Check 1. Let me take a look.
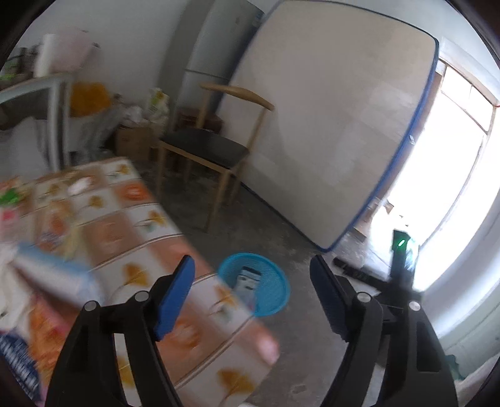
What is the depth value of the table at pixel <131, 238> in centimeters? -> 26.8 cm
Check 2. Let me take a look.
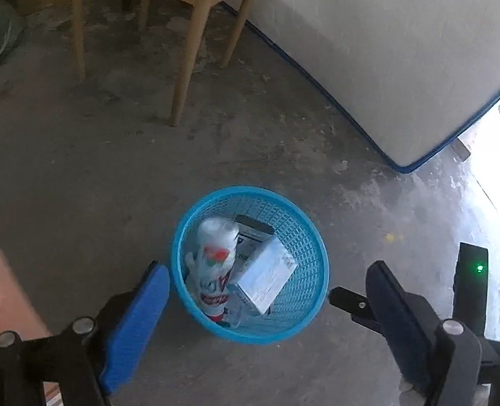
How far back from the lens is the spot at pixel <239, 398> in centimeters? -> 52.1 cm
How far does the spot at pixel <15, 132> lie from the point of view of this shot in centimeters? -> 59.4 cm
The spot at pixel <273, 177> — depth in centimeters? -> 79.7 cm
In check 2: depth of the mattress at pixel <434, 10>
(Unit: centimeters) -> 61.2 cm
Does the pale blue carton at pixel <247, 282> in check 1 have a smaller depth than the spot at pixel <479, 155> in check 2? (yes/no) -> yes
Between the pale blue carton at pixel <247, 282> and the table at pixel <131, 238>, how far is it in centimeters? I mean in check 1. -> 54.2 cm
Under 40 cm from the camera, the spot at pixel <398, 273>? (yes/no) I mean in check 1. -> yes
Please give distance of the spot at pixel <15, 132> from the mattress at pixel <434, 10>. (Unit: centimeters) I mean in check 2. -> 121.3 cm
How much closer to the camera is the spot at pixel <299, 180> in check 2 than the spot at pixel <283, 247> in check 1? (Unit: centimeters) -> 31.6 cm
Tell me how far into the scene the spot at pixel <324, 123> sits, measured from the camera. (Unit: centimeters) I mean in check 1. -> 105.1 cm
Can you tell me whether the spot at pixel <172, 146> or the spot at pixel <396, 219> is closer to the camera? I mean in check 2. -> the spot at pixel <172, 146>
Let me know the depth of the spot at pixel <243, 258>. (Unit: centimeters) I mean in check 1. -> 71.6 cm
